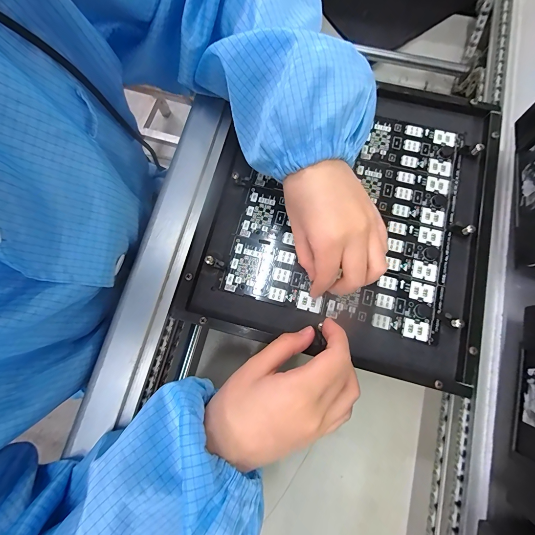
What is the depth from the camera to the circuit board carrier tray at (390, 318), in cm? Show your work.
Edges: (209, 188), (488, 263)
Actual size across the view ≈ 28.8 cm
Apparent size = √((488 - 209)² + (263 - 188)²) = 289 px
Focal length ≈ 280 px
Distance from the camera = focal length × actual size / apparent size = 280 × 28.8 / 289 = 27.9 cm
